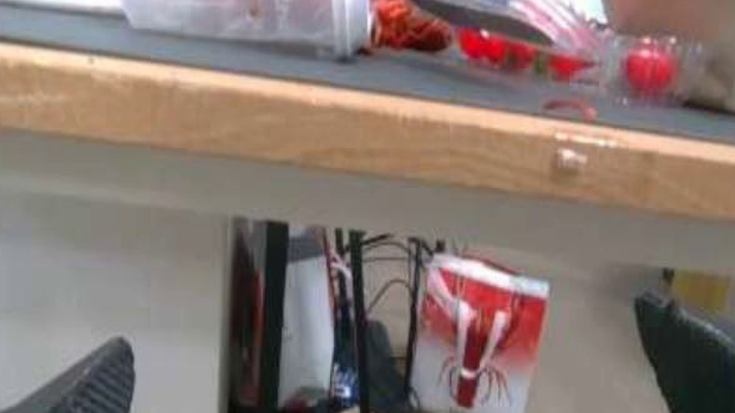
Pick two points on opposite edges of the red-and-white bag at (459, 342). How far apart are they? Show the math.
Actual size ≈ 28.6 cm
Edge pixels: (418, 334), (536, 358)
Size in the image = √((536 - 418)² + (358 - 334)²) = 120 px
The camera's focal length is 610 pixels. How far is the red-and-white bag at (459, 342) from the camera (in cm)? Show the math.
Distance from the camera = focal length · actual size / size in the image = 610 · 28.6 / 120 = 145.4 cm
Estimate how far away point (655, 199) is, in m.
0.257
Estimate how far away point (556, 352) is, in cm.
199.4
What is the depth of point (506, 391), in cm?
149.9
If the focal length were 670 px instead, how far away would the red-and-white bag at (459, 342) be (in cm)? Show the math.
Distance from the camera = focal length · actual size / size in the image = 670 · 28.6 / 120 = 159.7 cm
